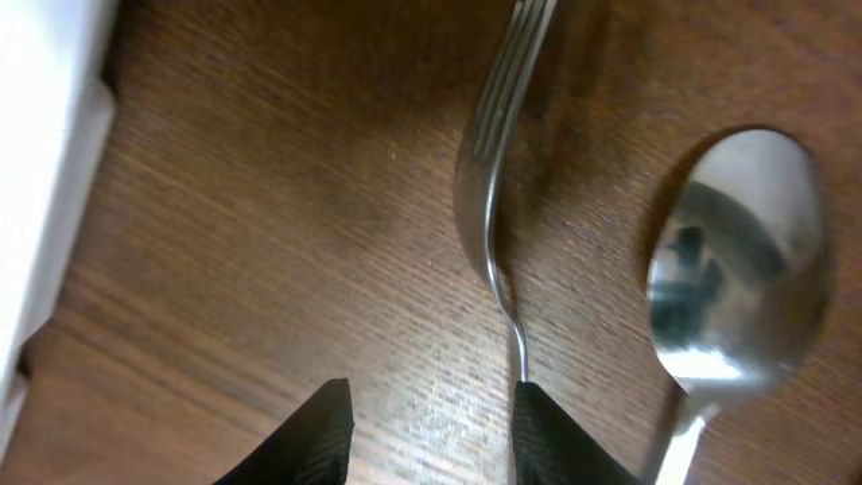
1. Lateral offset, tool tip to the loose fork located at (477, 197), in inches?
Right by 0.5 inches.
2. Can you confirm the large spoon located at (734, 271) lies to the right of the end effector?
Yes.
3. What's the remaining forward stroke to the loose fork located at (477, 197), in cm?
About 3.3 centimeters.
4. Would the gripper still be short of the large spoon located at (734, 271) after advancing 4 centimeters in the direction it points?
No.
